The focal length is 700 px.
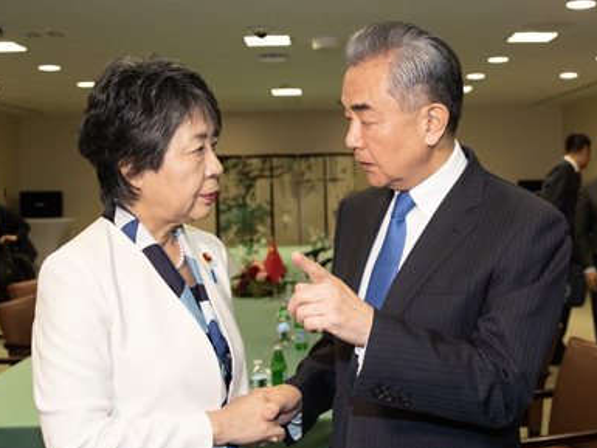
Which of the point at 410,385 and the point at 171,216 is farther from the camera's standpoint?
the point at 171,216

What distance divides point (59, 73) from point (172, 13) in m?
3.55

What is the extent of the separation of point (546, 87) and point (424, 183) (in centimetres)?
1040

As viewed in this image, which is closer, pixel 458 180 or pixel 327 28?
pixel 458 180

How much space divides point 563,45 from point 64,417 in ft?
24.2

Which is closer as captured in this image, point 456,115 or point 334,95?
point 456,115

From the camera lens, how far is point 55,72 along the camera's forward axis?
8.55m

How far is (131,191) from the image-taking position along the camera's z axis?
1506mm

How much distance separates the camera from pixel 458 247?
1414 millimetres

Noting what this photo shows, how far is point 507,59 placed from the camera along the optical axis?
8.36 metres

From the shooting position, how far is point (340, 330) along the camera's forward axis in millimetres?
1244

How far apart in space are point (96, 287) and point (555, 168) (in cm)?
539

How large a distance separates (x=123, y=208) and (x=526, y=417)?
244 centimetres

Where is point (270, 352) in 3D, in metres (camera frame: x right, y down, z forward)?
(-0.13, 0.62, 3.36)

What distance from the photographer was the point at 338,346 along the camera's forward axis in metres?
1.65

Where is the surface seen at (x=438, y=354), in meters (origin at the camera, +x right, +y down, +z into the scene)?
(0.25, 0.23, 1.25)

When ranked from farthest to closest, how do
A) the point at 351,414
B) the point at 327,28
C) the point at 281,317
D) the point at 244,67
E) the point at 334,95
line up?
the point at 334,95 → the point at 244,67 → the point at 327,28 → the point at 281,317 → the point at 351,414

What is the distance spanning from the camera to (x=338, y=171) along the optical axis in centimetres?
1434

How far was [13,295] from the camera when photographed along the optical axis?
4997mm

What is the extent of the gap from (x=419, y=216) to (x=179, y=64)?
0.62 meters

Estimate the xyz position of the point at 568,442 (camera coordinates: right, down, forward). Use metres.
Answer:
(0.97, 0.79, 2.51)

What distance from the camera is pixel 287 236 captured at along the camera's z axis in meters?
14.6

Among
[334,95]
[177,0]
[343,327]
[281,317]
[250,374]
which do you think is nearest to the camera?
[343,327]
